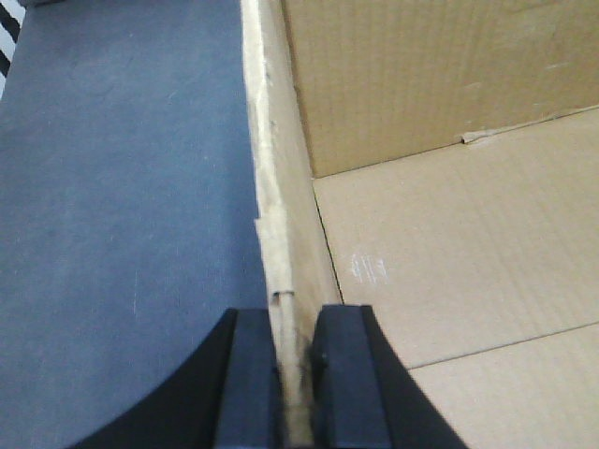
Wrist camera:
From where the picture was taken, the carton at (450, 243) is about 12.0in away.
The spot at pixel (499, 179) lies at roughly 12.8in from the camera.
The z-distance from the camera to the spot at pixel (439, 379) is 10.5in.
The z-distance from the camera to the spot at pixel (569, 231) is 11.9in.
